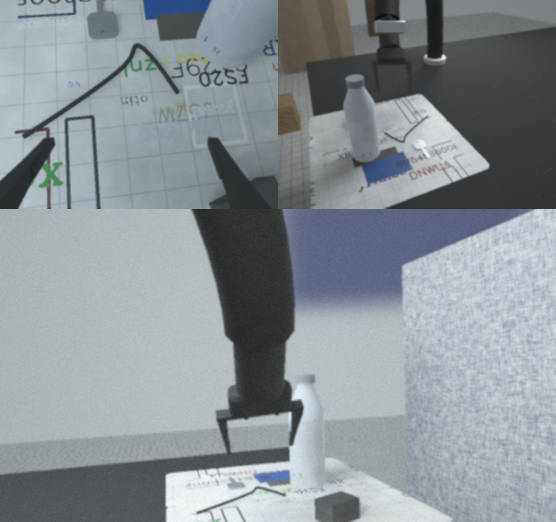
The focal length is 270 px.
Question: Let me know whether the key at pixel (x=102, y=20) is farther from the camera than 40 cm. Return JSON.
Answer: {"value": false}

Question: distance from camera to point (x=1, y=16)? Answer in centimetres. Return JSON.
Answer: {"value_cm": 23.3}

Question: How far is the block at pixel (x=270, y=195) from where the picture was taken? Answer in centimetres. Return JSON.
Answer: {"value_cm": 17.5}

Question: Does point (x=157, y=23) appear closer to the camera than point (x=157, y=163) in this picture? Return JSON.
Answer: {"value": false}

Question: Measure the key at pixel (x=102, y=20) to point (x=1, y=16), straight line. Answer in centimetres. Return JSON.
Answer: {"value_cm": 8.7}

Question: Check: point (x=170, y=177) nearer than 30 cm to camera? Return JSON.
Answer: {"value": true}

